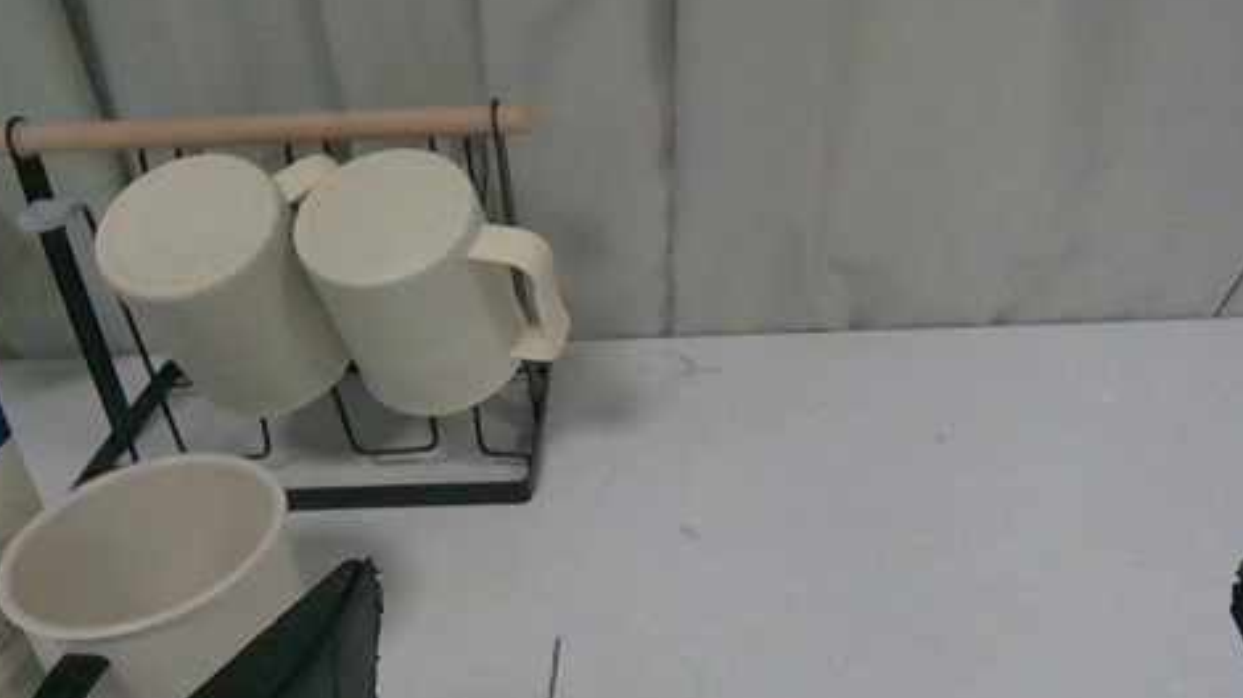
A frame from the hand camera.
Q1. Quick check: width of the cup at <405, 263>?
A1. Looks like 3.2 inches.

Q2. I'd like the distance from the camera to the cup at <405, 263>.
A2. Its depth is about 16.2 inches.

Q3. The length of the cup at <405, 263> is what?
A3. My estimate is 4.6 inches.

